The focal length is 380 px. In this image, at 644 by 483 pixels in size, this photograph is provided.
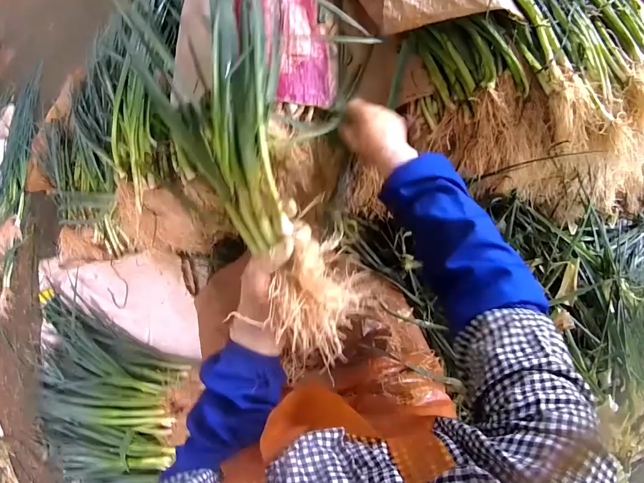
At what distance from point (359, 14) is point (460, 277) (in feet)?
1.74

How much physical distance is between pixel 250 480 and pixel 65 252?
1.01 metres

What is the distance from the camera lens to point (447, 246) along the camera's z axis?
43.2 cm

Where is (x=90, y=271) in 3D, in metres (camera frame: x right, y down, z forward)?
(-0.727, 0.109, 1.028)

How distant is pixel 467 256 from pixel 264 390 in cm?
26.9

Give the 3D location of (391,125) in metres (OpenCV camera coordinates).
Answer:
(0.099, -0.162, 0.507)

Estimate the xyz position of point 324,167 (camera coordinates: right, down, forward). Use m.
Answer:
(0.004, -0.119, 0.600)

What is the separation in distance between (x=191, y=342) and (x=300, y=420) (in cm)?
65.7

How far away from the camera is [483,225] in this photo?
0.40 m

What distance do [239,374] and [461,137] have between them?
1.478ft

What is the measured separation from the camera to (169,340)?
970 millimetres

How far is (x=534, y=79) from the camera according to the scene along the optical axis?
1.504 ft

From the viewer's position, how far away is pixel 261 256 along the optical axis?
1.321 feet

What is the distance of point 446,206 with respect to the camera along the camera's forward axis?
428 millimetres

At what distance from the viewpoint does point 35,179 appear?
122.2cm

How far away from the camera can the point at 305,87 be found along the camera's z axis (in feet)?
1.88

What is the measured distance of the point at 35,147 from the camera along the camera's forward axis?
1.25 meters
